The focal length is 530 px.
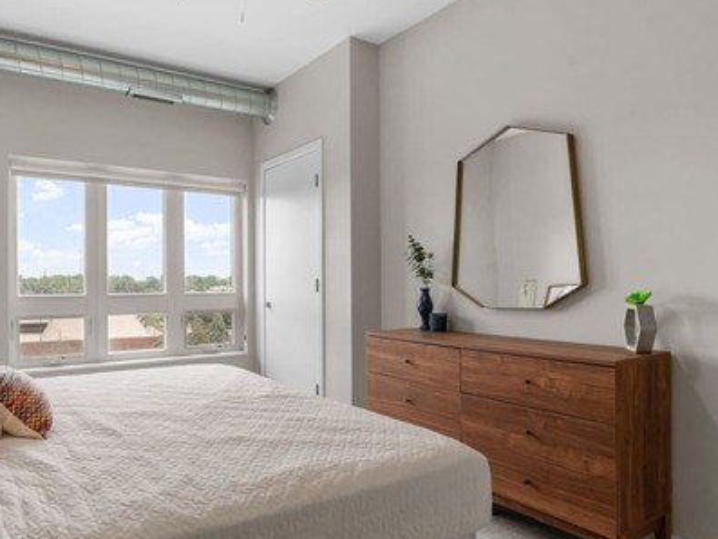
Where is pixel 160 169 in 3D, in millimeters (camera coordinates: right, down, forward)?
(-1612, -808, 4111)

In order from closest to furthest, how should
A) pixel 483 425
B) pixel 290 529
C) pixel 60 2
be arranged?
pixel 290 529 < pixel 483 425 < pixel 60 2

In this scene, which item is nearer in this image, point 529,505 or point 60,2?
point 529,505

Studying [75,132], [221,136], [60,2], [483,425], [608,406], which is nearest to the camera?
[608,406]

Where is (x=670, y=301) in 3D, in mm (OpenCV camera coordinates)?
(1277, 130, 2305)

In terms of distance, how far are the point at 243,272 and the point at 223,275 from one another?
0.18 meters

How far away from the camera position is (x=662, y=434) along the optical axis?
2.25 metres

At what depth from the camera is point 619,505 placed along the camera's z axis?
6.68 ft

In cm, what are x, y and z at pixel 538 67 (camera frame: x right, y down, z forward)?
(91, -104, 279)

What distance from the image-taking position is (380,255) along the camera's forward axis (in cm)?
374

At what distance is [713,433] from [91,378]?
2.60m

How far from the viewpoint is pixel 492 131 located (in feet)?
9.89

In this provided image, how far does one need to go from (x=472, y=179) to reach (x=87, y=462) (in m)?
2.45

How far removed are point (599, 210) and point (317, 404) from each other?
5.21 ft

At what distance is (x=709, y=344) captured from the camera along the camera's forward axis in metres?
2.20

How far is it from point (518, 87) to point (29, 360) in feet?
12.3

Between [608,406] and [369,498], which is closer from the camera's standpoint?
[369,498]

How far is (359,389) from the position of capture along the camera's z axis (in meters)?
3.63

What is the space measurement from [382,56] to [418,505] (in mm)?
3141

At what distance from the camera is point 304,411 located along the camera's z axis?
6.05ft

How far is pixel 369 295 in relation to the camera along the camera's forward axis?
12.1 feet

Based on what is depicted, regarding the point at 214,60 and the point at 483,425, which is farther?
the point at 214,60

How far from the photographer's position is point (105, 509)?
3.50ft
